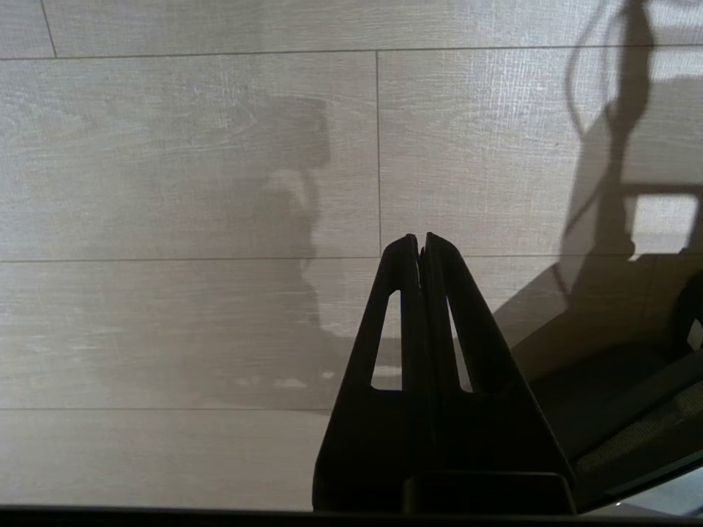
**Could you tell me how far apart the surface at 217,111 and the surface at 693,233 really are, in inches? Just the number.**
18

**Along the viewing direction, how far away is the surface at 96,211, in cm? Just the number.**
49

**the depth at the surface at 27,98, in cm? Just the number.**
45

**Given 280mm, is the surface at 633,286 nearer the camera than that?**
No

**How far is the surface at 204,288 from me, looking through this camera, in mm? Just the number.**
513

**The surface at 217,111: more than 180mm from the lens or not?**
Yes

